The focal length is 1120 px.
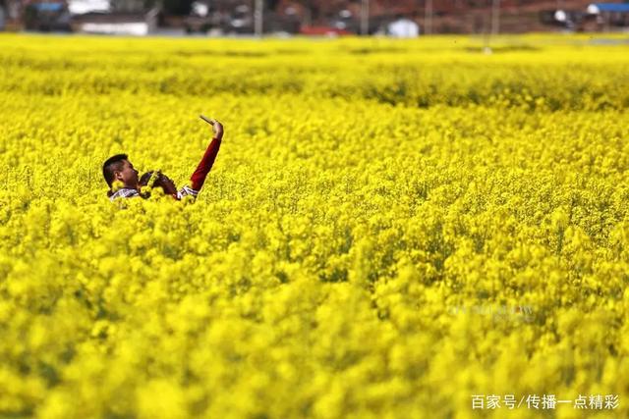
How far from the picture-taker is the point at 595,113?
1781cm

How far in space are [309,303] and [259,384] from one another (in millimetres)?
1550

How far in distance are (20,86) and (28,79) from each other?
9.9 inches

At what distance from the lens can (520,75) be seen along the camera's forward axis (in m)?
22.5

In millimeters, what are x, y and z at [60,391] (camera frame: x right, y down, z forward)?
(-1023, 732, 4520)

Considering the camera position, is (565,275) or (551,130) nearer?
(565,275)

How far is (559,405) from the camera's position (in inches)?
195

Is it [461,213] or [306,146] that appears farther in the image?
[306,146]

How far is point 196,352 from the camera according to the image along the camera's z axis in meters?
4.73

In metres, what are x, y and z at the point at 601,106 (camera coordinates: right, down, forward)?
(5.10, -1.83, 19.91)

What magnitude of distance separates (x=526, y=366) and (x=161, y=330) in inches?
66.9

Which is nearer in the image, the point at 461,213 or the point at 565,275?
the point at 565,275

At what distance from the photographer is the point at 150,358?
5215 mm

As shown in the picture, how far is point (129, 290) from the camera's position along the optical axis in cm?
607

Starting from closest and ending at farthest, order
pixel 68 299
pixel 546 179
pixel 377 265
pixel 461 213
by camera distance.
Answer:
pixel 68 299 < pixel 377 265 < pixel 461 213 < pixel 546 179

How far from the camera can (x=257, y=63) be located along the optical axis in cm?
2894

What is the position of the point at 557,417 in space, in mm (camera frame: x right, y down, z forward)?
(1068, 915, 4926)

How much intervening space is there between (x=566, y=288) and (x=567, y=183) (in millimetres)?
4655

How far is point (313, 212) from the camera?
29.0 feet

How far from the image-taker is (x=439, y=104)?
19.4m

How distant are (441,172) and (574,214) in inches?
77.9

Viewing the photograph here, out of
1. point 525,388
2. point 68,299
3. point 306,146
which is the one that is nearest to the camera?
point 525,388

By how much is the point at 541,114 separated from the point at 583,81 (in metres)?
3.79
